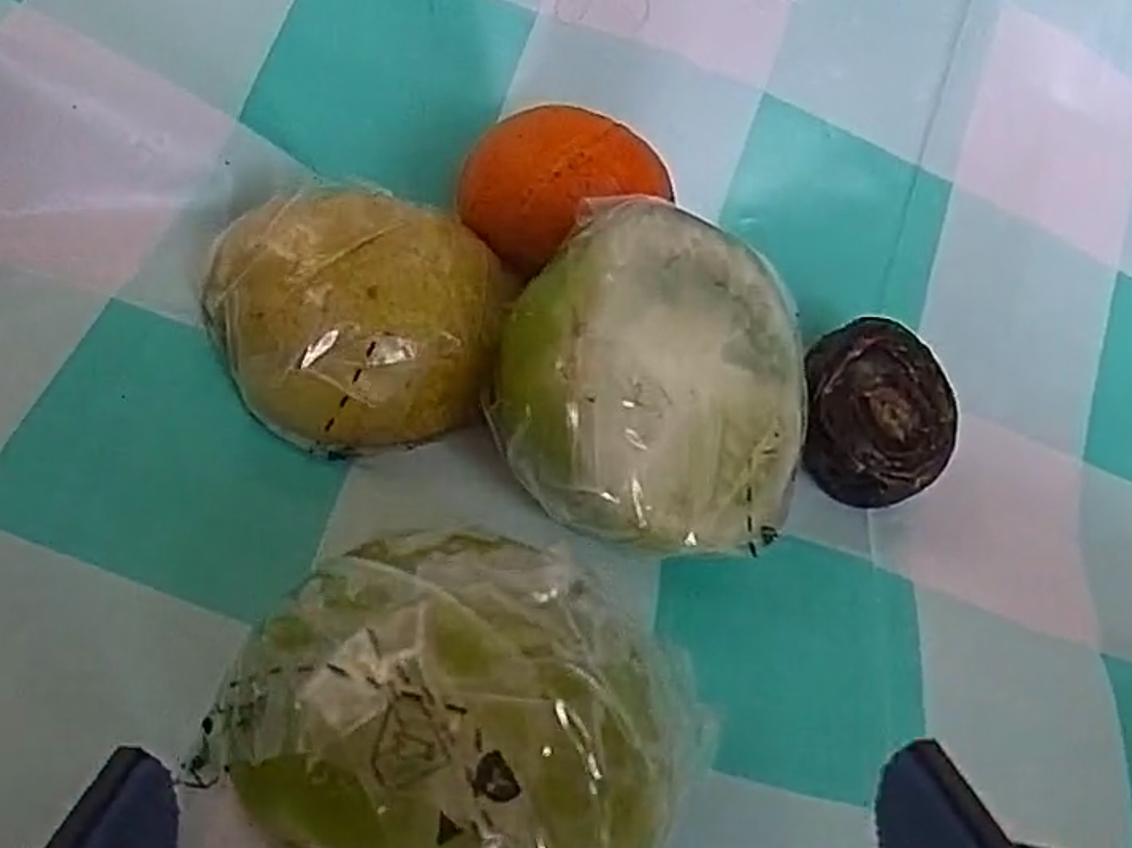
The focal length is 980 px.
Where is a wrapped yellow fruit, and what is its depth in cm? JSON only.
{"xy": [352, 320], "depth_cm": 15.9}
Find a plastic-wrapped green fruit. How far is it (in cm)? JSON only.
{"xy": [455, 748], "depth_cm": 10.1}
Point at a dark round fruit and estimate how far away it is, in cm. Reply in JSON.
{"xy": [883, 411], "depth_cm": 19.4}
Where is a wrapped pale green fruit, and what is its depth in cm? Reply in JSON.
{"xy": [653, 376], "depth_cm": 15.5}
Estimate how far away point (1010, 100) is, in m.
0.219
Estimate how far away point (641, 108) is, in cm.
21.5
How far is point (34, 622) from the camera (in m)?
0.129
